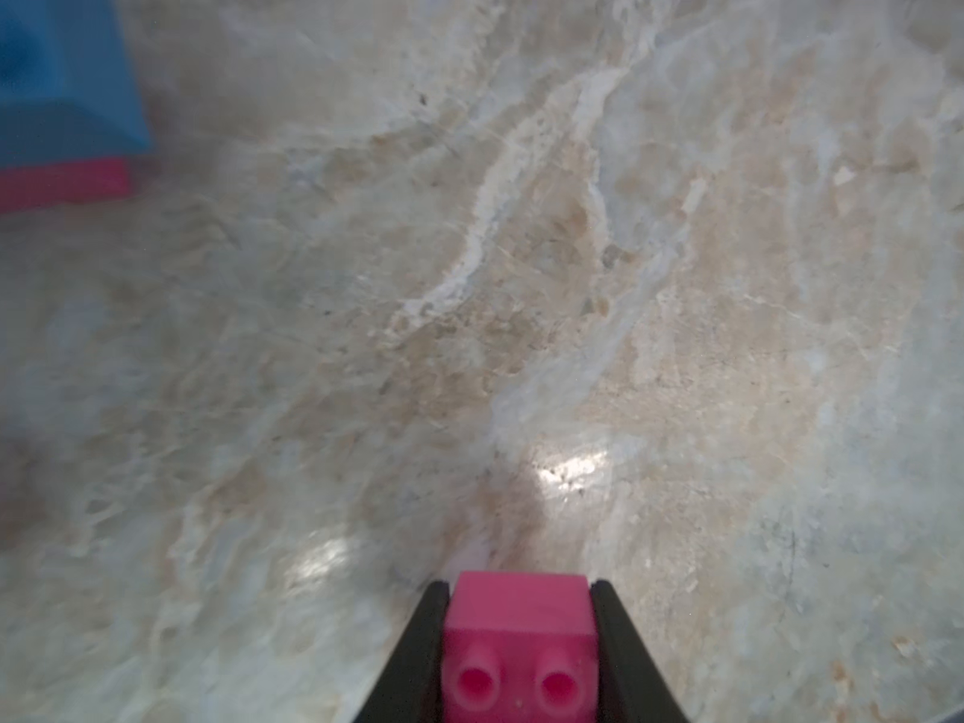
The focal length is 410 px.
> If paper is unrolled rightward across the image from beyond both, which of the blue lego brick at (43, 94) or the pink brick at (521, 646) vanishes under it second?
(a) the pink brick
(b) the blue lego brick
a
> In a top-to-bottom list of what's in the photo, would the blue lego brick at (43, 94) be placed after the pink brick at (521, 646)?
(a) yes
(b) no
b
